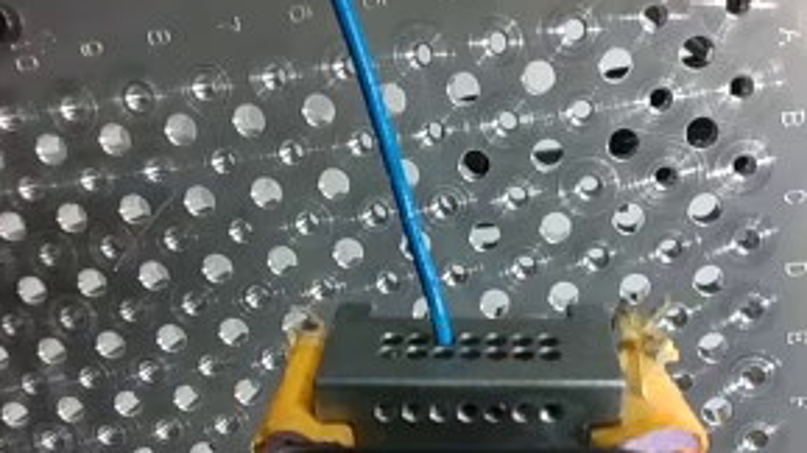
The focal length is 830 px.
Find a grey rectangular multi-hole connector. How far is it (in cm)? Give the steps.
Position in the image: (520, 387)
Opposite edges: (319, 376), (621, 376)
Apparent span = 621 - 319 = 302 px
Physical span: about 4.2 cm
Distance = focal length * physical span / apparent span = 830 * 4.2 / 302 = 11.5 cm
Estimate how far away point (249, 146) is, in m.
0.236
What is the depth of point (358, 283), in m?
0.246
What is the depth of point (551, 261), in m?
0.238
